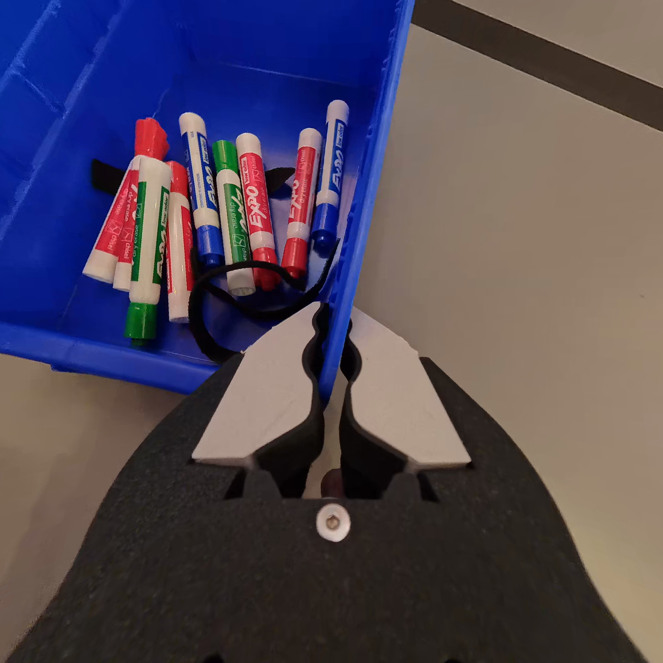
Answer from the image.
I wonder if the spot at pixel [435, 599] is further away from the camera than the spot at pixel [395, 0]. no
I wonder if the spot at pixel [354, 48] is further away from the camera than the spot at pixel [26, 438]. yes
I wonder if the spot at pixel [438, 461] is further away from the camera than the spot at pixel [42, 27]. no
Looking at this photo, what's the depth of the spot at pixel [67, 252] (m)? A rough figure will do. From the viewpoint of this photo, the spot at pixel [67, 252] is 0.19 meters away.
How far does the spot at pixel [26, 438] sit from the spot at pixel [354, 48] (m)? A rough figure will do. Measured in 3D, the distance from the spot at pixel [354, 48] to the spot at pixel [26, 438] is 0.37 meters.
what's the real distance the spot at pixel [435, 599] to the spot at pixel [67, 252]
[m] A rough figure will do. From the spot at pixel [435, 599] to the spot at pixel [67, 252] it is 0.26 meters.
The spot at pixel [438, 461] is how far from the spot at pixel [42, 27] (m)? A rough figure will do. The estimated distance from the spot at pixel [438, 461] to the spot at pixel [42, 27] is 0.28 meters.
